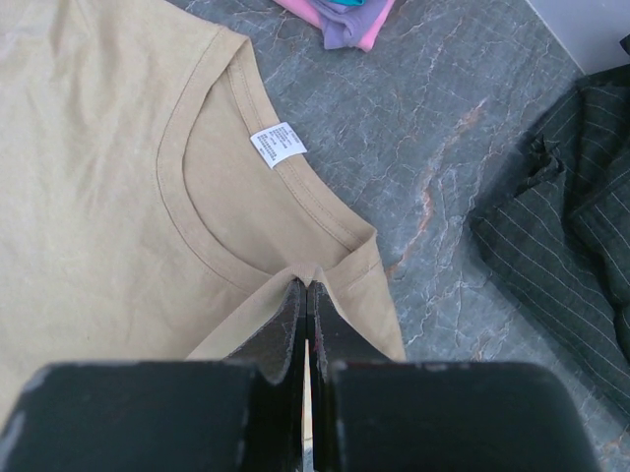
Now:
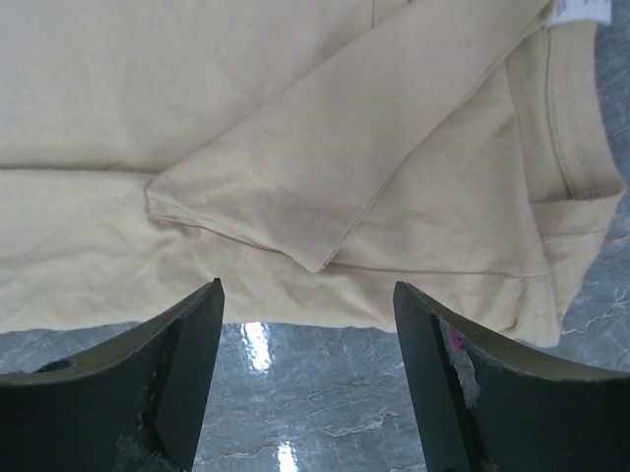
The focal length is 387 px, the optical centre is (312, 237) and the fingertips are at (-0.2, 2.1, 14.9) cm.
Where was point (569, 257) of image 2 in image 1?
[367, 291]
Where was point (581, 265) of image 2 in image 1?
[380, 292]
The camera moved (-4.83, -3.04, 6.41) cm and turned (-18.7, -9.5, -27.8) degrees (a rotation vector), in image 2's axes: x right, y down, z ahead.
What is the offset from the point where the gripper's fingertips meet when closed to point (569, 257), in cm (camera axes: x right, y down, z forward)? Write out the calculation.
In image 1: (367, 291)
Lens distortion: small
Corrected for the turn = (367, 291) rotated by (18.7, 9.5, 27.8) degrees = (430, 204)
Shift in x = 430 - 569 = -139 px
Pixels from centre = 430 - 312 = 118 px
Depth = (focal length · move right - pixels from centre · move ahead) / shift = (387 · (-4.83) - 118 · 6.41) / (-139) = (-1869.21 - 756.38) / (-139) = -2625.59 / (-139) = 18.9 cm
Right of the camera ≈ 12.7 cm
Down from the camera ≈ 1.0 cm
Offset = (right, down, depth) - fingertips = (12.7, 1.0, 18.9) - (-0.2, 2.1, 14.9) = (12.9, -1.1, 4.0) cm
Would the fingertips close on that exact spot? no
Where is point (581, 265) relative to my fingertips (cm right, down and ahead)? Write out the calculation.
In image 1: (380, 292)
Lens distortion: small
Corrected for the turn = (380, 292) rotated by (18.7, 9.5, 27.8) degrees = (442, 211)
Shift in x = 442 - 581 = -139 px
Pixels from centre = 442 - 312 = 130 px
Depth = (focal length · move right - pixels from centre · move ahead) / shift = (387 · (-4.83) - 130 · 6.41) / (-139) = (-1869.21 - 833.3) / (-139) = -2702.51 / (-139) = 19.4 cm
Right of the camera ≈ 13.7 cm
Down from the camera ≈ 1.4 cm
Offset = (right, down, depth) - fingertips = (13.7, 1.4, 19.4) - (-0.2, 2.1, 14.9) = (13.9, -0.7, 4.5) cm
Would the fingertips close on that exact spot? no
